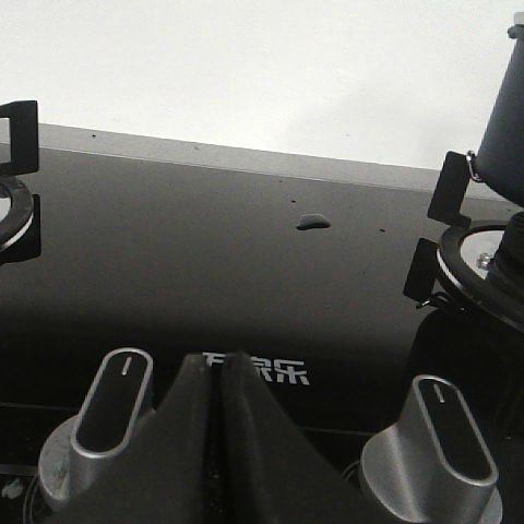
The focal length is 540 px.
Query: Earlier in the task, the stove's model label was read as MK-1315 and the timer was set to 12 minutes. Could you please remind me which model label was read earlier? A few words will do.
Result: MK-1315
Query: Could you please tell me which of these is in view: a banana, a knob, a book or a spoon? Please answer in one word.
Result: Knob
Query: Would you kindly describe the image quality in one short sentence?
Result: The image is somewhat grainy and soft, with muted colours.
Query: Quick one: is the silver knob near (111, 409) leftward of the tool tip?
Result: yes
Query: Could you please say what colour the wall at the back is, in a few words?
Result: White or very pale grey
